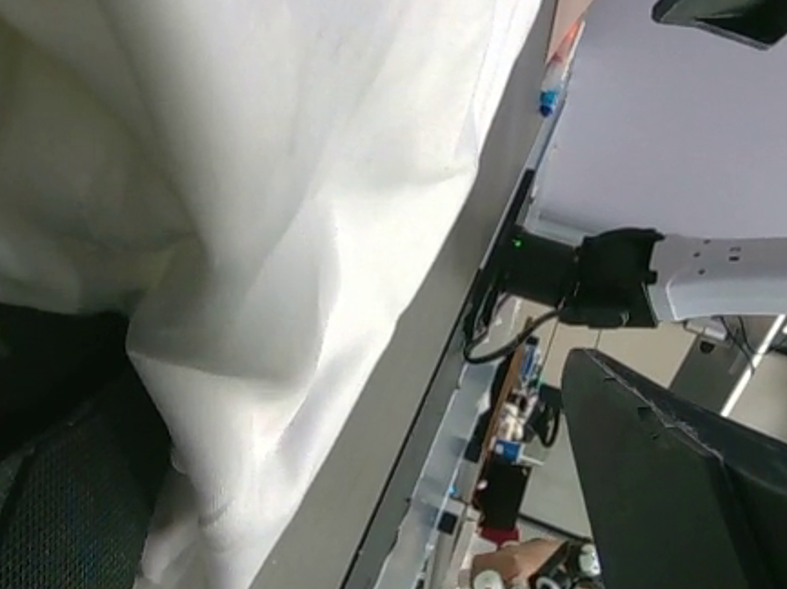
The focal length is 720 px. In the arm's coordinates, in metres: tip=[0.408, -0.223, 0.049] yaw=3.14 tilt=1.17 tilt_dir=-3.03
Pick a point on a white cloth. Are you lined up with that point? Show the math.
White cloth: at (175, 75)
Spot straight below the gripper: (329, 338)
Offset right in the picture ≈ -0.028 m
Offset up in the picture ≈ 0.077 m
Picture right, in the arm's axes = (cos(yaw), sin(yaw)) = (cos(3.14), sin(3.14)) = (-1.000, 0.002)
Picture up, in the arm's axes = (-sin(yaw), cos(yaw)) = (-0.002, -1.000)
Move = offset right × picture right + offset up × picture up = -0.028 × (-1.000, 0.002) + 0.077 × (-0.002, -1.000) = (0.028, -0.077) m
Goal = tip + move = (0.408, -0.223) + (0.028, -0.077) = (0.436, -0.300) m
Length of the move = √(0.028² + (-0.077)²) = 0.082 m
Lined up (within 0.02 m)? 0.082 ≥ 0.02, so no
